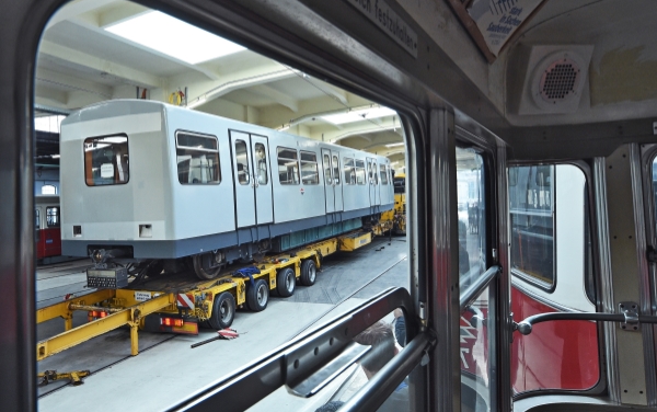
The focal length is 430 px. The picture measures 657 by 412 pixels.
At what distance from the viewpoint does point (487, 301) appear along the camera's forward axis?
2.45 meters

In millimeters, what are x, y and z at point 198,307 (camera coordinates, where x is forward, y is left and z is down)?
(5709, 1744, 1355)

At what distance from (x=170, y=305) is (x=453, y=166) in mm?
5159

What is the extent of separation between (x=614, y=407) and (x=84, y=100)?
6877 millimetres

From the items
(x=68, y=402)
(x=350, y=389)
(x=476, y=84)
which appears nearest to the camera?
(x=476, y=84)

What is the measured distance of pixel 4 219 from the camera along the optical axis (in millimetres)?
374

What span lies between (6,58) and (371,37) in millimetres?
701

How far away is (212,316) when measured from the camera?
5999mm

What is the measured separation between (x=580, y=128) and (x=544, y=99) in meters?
0.33

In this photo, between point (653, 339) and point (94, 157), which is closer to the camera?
point (653, 339)

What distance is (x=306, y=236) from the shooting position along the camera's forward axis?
932 centimetres

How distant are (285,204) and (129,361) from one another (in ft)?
12.8

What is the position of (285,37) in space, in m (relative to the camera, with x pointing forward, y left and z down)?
(0.77, 0.08, -0.31)

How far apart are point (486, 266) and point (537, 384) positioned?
141cm

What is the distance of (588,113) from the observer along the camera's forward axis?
259 cm

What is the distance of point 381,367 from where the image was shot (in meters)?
1.20

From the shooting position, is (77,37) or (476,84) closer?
(476,84)

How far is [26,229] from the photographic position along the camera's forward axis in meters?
0.40

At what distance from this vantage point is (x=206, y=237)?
245 inches

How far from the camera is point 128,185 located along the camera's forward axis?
18.6 ft

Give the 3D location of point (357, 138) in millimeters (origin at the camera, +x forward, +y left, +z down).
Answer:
(18791, -1229, -2932)

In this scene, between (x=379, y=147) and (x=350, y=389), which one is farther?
(x=379, y=147)

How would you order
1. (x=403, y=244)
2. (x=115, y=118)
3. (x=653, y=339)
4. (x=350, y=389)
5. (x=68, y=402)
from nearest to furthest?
(x=350, y=389) < (x=653, y=339) < (x=68, y=402) < (x=115, y=118) < (x=403, y=244)
